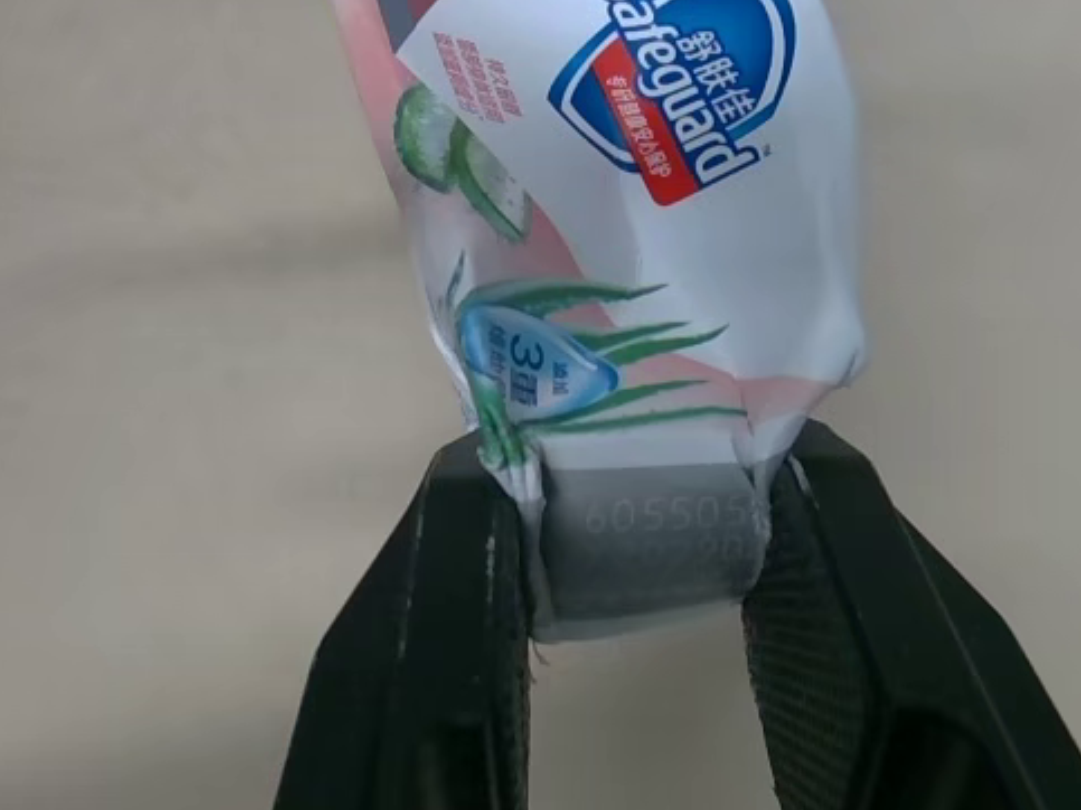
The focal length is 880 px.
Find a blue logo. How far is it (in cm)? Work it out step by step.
Pixel: (672, 86)
Endpoints: (594, 39), (776, 110)
Size in pixels = √((776 − 594)² + (110 − 39)²) = 195 px
True size ≈ 2.2 cm
Depth = focal length × true size / size in pixels = 880 × 2.2 / 195 = 9.9 cm
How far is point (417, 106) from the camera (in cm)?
9.7
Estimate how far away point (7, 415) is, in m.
0.15
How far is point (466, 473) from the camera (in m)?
0.08
